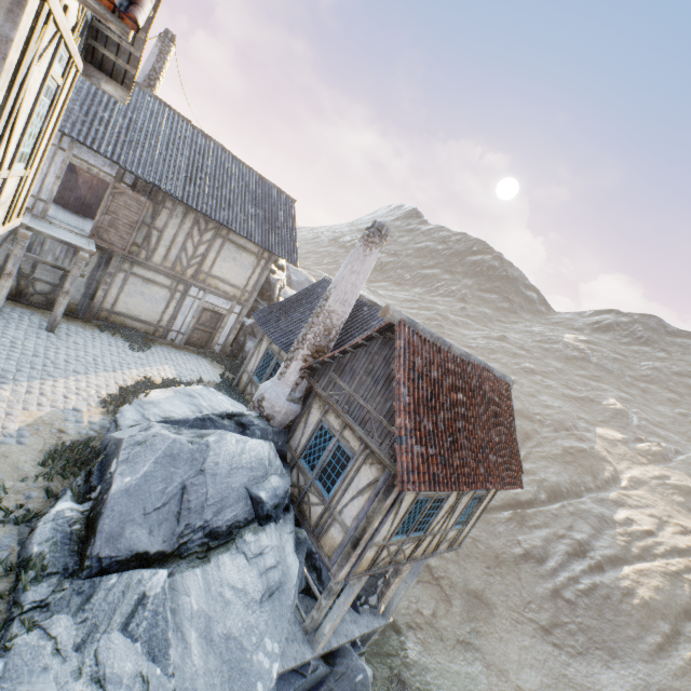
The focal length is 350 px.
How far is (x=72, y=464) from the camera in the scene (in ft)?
23.6

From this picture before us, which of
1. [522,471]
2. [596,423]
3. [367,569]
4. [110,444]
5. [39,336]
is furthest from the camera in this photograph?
[596,423]

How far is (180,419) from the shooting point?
8305mm

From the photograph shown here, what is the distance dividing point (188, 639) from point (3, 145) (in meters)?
6.87

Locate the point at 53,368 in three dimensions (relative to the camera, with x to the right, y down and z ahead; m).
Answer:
(-8.22, 0.65, 9.72)

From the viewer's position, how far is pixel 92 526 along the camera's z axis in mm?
5762

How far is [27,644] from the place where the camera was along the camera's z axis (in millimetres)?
4297

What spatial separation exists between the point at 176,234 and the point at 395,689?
23.1 meters

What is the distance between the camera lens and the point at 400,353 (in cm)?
803

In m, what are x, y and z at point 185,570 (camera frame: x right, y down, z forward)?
(-2.85, 4.00, 6.14)

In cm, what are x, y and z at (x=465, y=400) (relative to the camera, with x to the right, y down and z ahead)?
(356, 161, 1021)

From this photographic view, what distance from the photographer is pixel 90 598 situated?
4984 mm

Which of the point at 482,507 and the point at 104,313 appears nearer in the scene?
the point at 482,507

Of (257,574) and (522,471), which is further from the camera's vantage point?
(522,471)

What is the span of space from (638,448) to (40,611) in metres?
60.5

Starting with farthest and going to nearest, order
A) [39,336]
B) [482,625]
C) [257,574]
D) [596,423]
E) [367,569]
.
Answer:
1. [596,423]
2. [482,625]
3. [39,336]
4. [367,569]
5. [257,574]

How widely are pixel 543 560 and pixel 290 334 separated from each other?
27590 millimetres

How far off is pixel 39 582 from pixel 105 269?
11208mm

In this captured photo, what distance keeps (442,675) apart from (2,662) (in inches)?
856

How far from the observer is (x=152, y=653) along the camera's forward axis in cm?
472

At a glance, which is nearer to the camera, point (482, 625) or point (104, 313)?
point (104, 313)

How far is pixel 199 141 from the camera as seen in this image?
1493 centimetres

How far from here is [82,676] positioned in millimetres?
4262
